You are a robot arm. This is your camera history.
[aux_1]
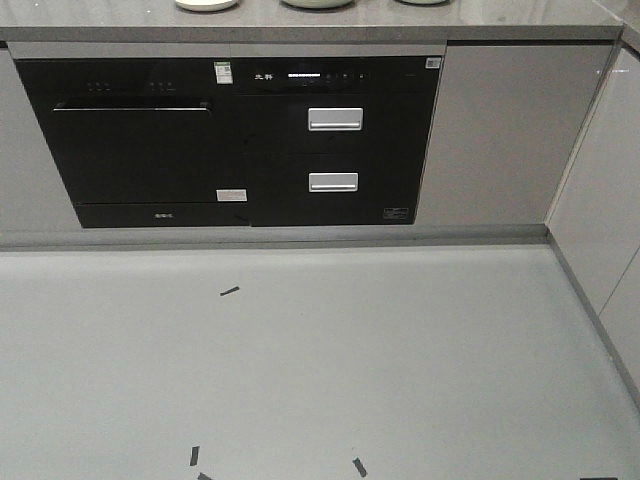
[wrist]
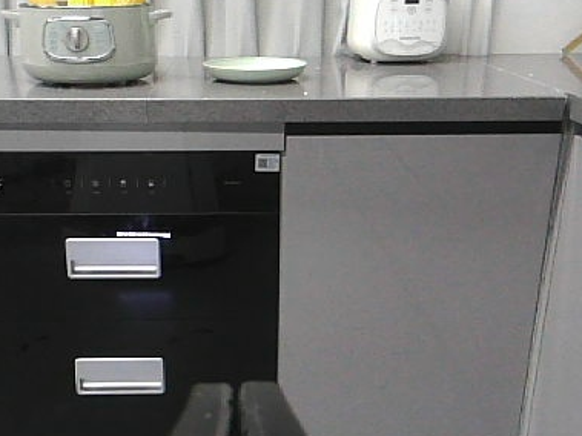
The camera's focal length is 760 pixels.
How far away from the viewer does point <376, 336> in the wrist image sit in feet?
4.6 ft

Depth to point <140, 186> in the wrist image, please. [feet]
4.2 ft

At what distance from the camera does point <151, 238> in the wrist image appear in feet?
4.3 ft

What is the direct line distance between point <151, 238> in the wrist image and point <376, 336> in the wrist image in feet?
1.5 ft

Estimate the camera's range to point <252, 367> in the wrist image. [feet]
4.7 ft

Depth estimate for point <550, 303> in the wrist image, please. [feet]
4.5 ft

